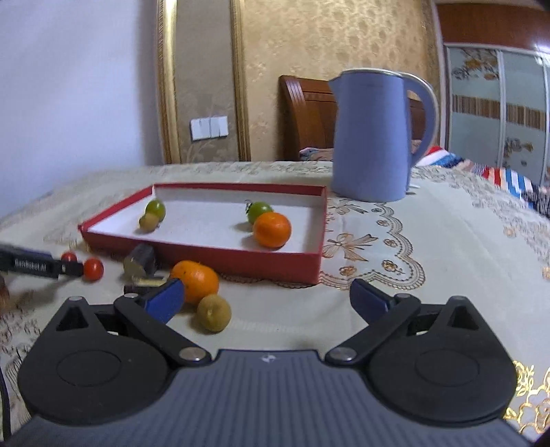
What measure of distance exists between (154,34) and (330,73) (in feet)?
3.469

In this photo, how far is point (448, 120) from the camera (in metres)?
2.631

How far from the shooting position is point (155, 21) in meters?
0.780

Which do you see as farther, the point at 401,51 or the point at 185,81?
the point at 401,51

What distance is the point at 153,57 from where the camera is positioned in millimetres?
869

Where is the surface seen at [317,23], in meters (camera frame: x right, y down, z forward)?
(0.306, -1.196, 1.220)

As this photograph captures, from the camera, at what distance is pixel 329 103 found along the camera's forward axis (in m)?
1.346

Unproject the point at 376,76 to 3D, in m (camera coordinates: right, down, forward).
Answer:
(0.179, -0.231, 0.347)

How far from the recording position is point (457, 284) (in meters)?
0.198

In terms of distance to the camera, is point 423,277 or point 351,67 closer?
point 423,277

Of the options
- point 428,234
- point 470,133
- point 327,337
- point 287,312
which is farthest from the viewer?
point 470,133

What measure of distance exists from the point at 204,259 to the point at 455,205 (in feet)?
1.406

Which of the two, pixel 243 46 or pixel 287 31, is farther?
pixel 287 31

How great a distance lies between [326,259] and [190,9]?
3.945ft

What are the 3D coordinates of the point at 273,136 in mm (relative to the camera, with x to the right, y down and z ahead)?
(31, -428, 1306)

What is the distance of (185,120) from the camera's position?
39.69 inches

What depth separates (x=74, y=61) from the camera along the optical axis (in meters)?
0.706

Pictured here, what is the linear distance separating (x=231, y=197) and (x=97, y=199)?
1.162 ft

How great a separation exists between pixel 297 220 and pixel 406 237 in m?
0.149

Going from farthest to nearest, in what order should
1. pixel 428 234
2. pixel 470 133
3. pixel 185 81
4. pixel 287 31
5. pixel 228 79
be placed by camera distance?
pixel 470 133 > pixel 287 31 > pixel 228 79 > pixel 185 81 > pixel 428 234

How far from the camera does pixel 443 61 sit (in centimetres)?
230.6

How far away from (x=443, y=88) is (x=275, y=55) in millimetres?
2543

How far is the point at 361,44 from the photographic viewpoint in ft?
4.750
